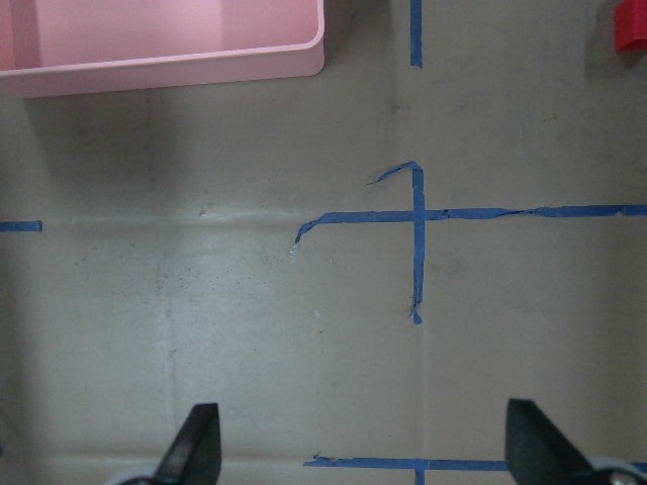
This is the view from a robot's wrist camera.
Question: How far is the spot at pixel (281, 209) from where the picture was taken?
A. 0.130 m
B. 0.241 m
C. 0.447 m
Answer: C.

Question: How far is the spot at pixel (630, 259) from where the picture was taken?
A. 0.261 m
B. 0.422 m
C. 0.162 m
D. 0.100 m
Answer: B.

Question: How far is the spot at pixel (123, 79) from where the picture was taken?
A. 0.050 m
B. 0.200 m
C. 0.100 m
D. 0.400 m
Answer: D.

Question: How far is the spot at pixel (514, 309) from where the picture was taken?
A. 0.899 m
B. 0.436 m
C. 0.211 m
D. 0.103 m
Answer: B.

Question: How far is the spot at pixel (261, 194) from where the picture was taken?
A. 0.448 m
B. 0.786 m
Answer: A.

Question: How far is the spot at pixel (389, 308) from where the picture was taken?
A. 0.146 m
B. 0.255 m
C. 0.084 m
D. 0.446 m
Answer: D.

